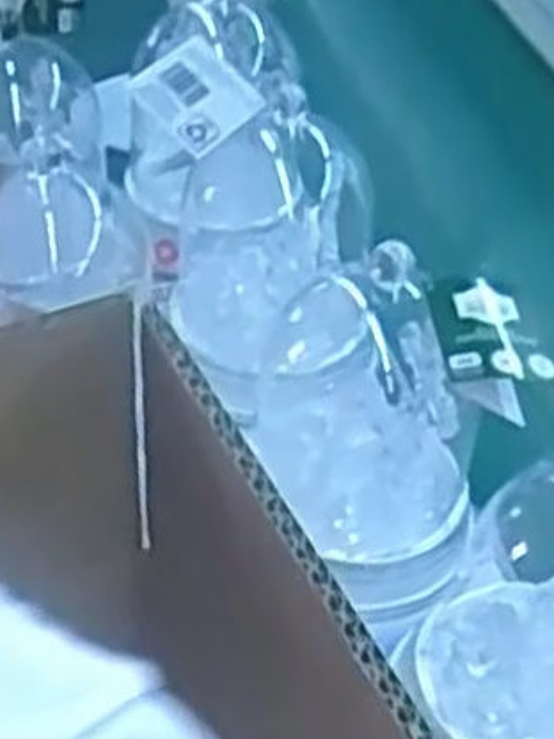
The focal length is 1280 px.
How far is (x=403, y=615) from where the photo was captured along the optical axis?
735 mm

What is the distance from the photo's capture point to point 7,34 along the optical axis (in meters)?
0.870

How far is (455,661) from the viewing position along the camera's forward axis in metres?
0.681

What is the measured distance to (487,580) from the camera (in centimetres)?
73.7

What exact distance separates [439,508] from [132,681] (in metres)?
0.563

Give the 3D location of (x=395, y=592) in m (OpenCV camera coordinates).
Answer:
(0.068, 0.129, 0.735)

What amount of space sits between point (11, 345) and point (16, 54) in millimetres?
574

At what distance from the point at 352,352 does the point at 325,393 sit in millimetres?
36

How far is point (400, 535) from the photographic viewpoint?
74.8 cm

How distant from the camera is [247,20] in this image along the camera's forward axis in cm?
96.5

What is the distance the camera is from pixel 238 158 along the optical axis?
90.0cm

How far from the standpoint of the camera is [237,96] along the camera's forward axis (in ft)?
2.616

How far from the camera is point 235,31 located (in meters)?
0.962

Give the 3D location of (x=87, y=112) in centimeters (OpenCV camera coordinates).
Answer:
(-14.2, -19.2, 96.3)

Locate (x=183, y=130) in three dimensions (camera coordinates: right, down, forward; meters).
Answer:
(-0.057, -0.145, 0.782)
